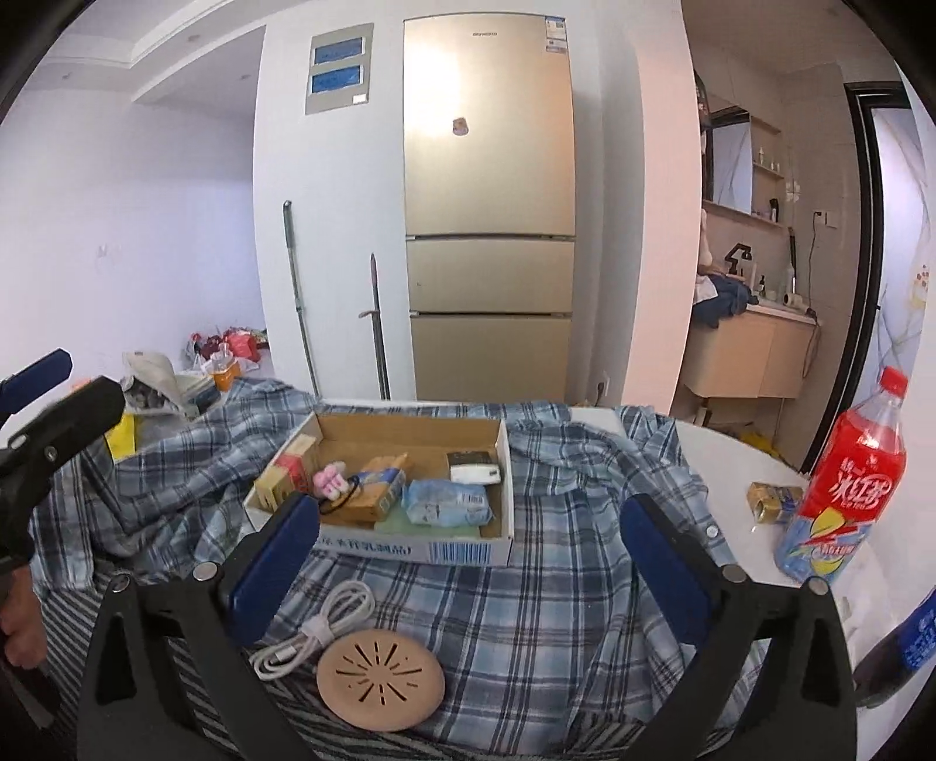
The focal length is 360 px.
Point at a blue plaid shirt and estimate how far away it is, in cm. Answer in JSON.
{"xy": [556, 585], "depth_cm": 25.3}
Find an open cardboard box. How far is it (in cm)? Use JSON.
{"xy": [409, 547], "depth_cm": 26.4}
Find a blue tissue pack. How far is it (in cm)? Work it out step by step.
Location: (447, 500)
Edges: (400, 504), (489, 504)
Size in the image = 489 - 400 = 89 px
True size: about 7.8 cm
Distance = focal length * true size / size in the image = 360 * 7.8 / 89 = 31.6 cm
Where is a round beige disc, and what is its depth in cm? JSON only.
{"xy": [381, 682], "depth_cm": 16.1}
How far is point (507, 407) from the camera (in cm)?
52.6
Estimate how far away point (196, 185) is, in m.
2.051
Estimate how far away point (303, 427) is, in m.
0.394
